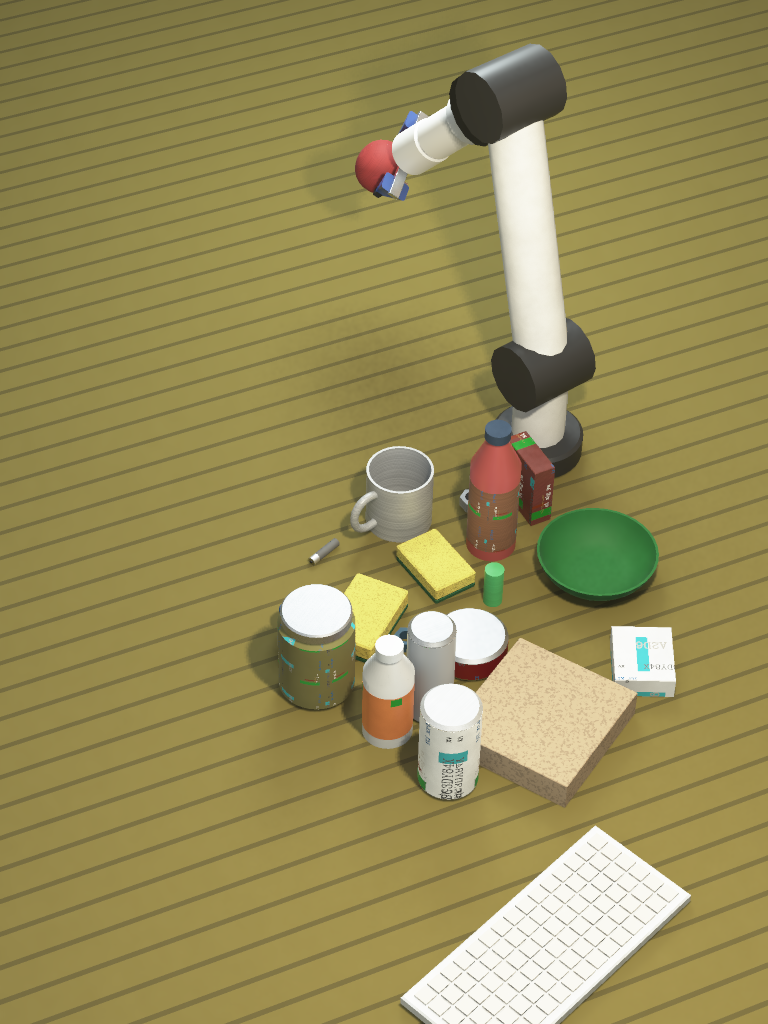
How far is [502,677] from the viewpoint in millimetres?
2754

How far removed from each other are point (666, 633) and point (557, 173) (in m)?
0.89

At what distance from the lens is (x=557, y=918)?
255.3cm

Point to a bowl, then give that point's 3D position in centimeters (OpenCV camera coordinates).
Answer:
[597, 553], at (25.2, 4.9, 293.5)

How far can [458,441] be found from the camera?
307.3 cm

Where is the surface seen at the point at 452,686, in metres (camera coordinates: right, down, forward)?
(0.072, 0.184, 2.631)

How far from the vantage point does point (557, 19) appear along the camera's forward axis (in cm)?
372.1

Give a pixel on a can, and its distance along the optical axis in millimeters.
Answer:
(478, 643), 2791 millimeters

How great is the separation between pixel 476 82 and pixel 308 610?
0.61 metres

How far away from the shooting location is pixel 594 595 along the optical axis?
9.316 feet

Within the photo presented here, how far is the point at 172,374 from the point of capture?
10.339 ft

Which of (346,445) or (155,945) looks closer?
(155,945)

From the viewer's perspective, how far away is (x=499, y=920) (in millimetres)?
2548

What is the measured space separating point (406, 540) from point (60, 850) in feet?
1.93

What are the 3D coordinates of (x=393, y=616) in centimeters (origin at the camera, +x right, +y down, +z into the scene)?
(1.1, 11.9, 283.2)

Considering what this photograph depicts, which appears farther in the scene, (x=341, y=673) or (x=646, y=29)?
(x=646, y=29)

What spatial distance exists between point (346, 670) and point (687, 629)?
41.0cm

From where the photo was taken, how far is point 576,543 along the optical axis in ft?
9.64

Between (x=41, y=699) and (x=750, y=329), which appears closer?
(x=41, y=699)
